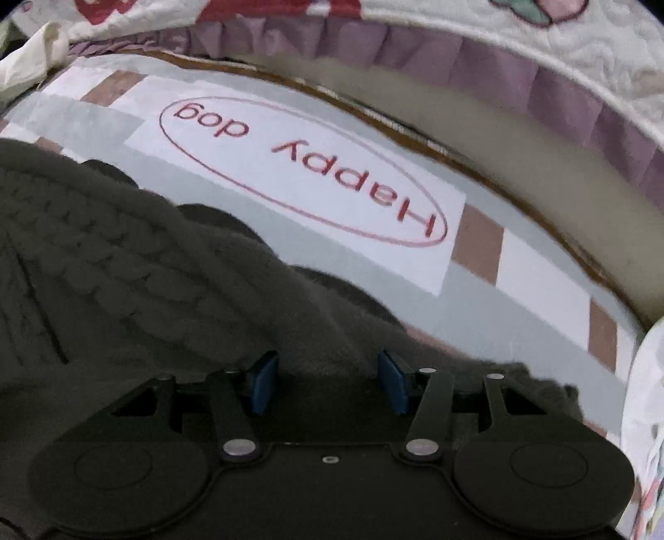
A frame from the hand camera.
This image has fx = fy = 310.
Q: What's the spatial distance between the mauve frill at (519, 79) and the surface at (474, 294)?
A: Approx. 6.9 inches
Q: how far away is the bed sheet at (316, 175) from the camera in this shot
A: Approx. 8.8 inches
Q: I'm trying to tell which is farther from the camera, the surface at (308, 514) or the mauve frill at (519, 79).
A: The mauve frill at (519, 79)
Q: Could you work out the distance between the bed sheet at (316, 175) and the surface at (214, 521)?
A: Approx. 8.8 inches
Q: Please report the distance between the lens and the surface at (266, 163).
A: Approx. 8.6 inches
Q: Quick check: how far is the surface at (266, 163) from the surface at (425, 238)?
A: Approx. 5.3 inches
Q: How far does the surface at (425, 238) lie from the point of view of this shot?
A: Approx. 8.6 inches
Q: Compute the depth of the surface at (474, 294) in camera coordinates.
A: Approx. 8.3 inches
